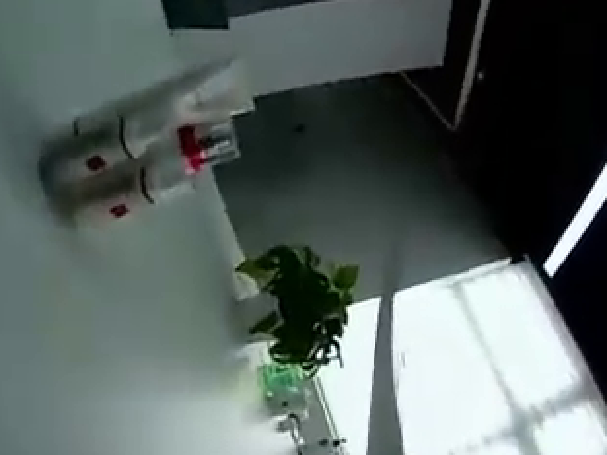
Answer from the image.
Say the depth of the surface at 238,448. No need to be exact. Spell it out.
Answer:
six hundred forty-three millimetres
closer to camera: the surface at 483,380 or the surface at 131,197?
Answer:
the surface at 131,197
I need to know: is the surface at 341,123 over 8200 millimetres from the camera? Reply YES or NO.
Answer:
NO
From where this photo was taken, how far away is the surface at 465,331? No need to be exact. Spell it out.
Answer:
two thousand five hundred sixty-four millimetres
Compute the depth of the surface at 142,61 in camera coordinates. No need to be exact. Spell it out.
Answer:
six hundred ninety-nine millimetres
